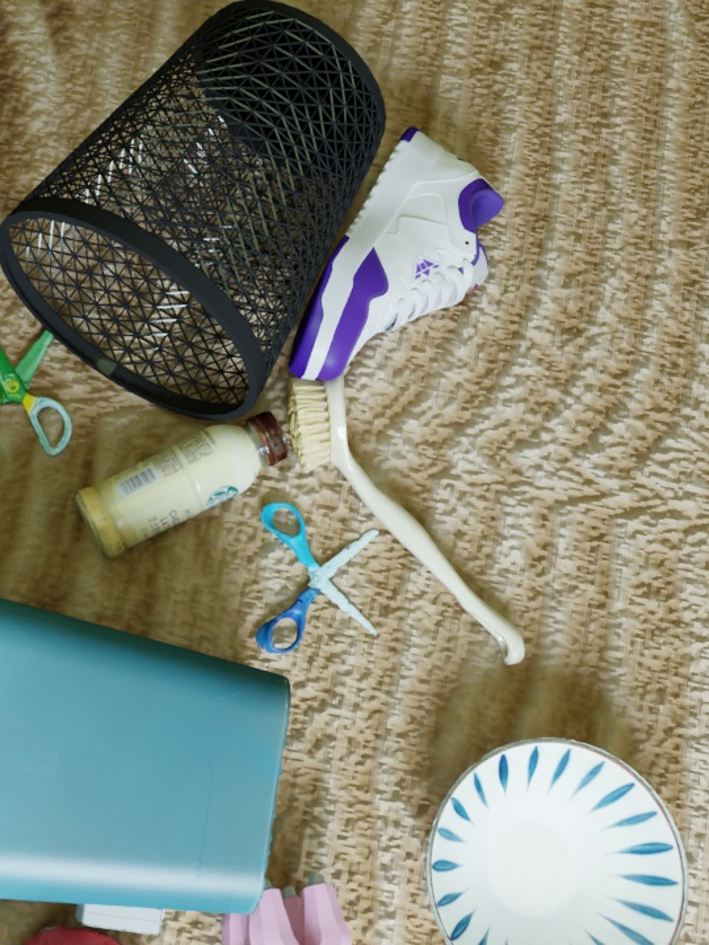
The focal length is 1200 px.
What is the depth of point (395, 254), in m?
0.884
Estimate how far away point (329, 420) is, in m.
0.879
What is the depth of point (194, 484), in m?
0.879
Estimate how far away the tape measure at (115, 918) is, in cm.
83.0
